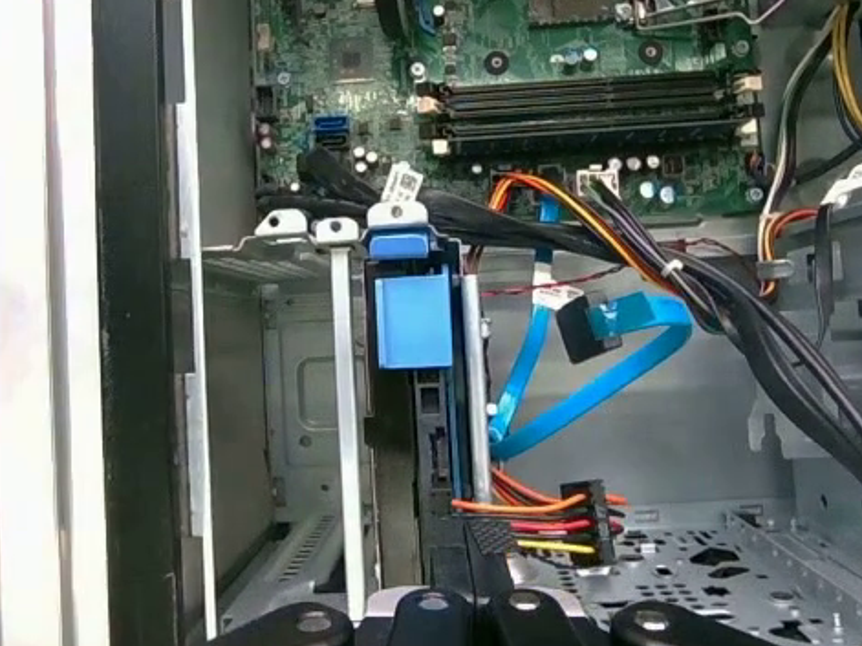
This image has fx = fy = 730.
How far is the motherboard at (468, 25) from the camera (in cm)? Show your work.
Actual size ≈ 24.2 cm
Edges: (255, 25), (751, 25)
Size in the image = 751 - 255 = 496 px
Depth = focal length · actual size / size in the image = 730 · 24.2 / 496 = 35.6 cm
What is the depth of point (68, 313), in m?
0.38
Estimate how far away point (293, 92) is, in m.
0.36
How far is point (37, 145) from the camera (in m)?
0.39
